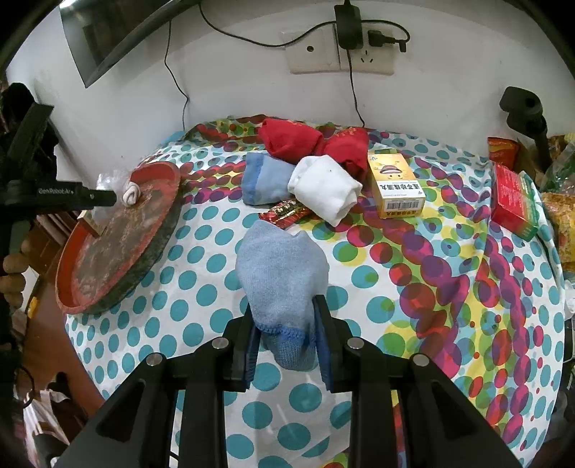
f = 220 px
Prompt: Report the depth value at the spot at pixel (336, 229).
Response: approximately 22.7 centimetres

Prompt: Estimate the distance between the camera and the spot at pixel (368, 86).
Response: approximately 26.9 centimetres

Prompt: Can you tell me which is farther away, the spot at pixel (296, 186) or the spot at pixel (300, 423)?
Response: the spot at pixel (296, 186)

